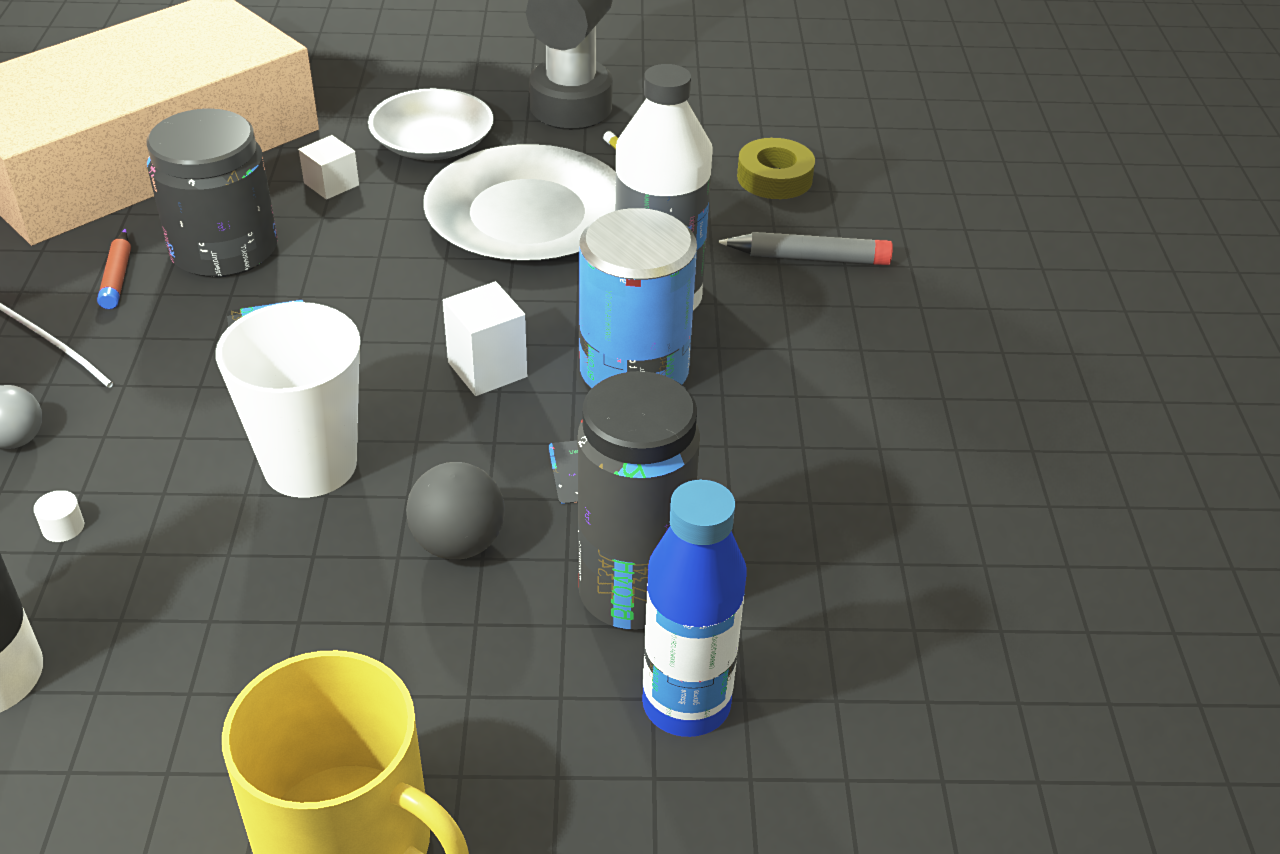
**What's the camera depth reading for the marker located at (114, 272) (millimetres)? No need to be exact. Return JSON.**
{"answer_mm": 1000}

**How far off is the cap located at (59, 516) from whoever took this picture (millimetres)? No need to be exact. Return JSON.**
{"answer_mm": 819}

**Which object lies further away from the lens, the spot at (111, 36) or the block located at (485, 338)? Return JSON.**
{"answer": "spot at (111, 36)"}

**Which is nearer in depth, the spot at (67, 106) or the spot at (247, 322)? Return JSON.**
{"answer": "spot at (247, 322)"}

